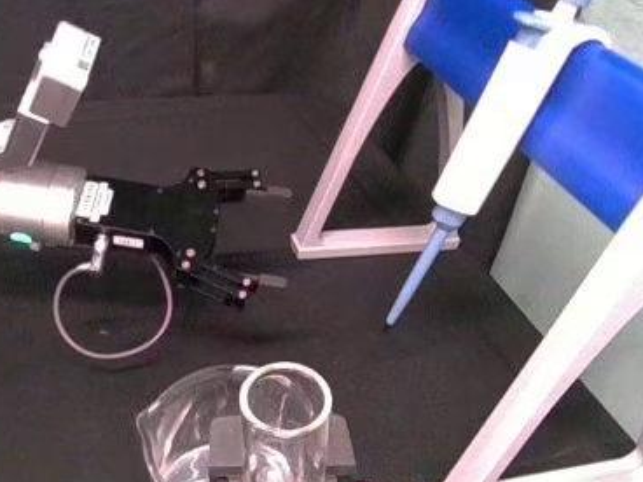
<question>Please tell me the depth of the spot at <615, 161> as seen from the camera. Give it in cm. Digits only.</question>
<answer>36.3</answer>
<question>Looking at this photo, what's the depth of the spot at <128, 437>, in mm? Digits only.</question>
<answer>451</answer>
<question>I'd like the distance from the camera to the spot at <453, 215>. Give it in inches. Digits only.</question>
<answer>17.3</answer>
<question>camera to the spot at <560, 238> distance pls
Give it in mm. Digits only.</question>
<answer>997</answer>
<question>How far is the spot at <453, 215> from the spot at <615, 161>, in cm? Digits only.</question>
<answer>10.3</answer>
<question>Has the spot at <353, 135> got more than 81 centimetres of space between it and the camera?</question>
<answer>nope</answer>
